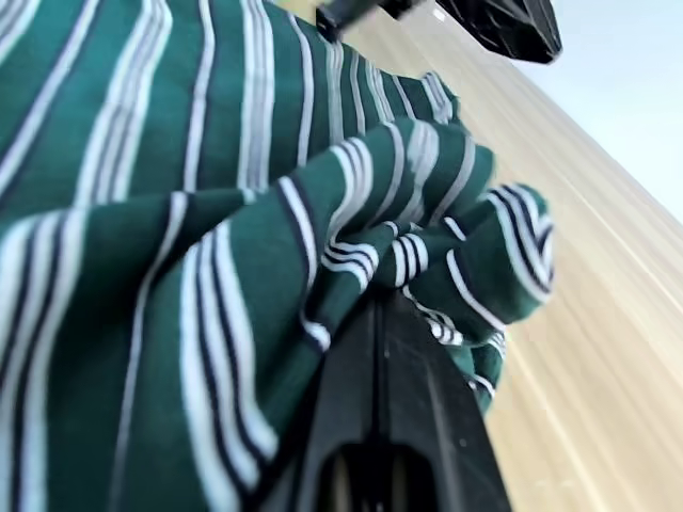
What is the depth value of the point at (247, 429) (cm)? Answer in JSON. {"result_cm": 6.2}
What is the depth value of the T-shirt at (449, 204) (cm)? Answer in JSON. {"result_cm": 9.9}
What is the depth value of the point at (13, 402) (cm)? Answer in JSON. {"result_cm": 6.7}
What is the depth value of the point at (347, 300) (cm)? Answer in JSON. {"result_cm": 6.8}
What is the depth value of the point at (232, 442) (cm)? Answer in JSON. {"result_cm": 6.2}
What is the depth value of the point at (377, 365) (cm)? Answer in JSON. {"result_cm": 6.0}
